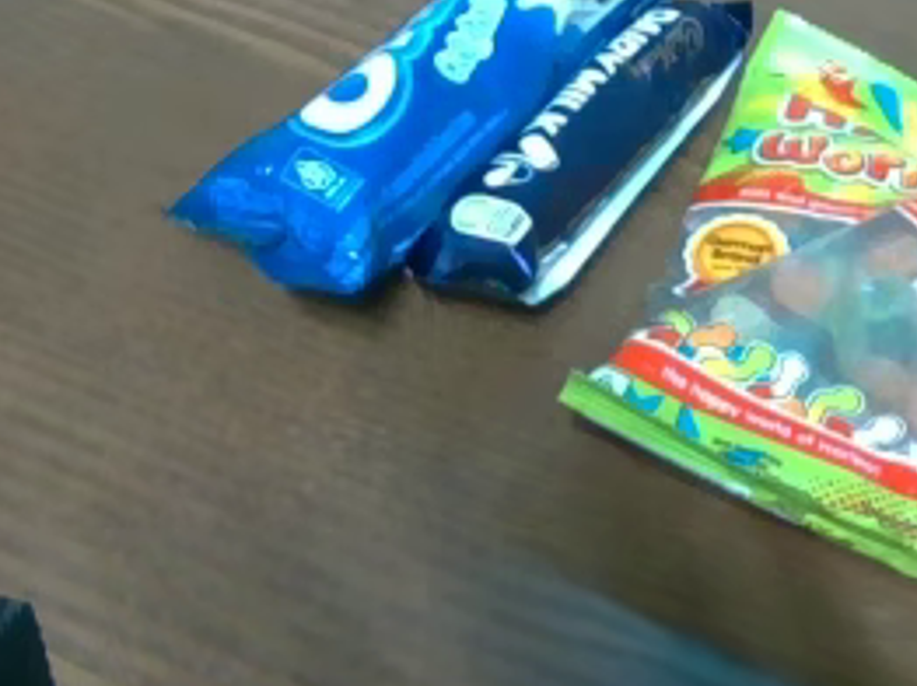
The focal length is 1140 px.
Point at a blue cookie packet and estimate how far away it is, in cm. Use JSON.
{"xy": [330, 190], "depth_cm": 24.7}
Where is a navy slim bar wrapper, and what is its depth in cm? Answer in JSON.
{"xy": [519, 232], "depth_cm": 26.4}
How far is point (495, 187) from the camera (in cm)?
26.9
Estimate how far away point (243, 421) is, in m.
0.25
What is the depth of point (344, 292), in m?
0.25
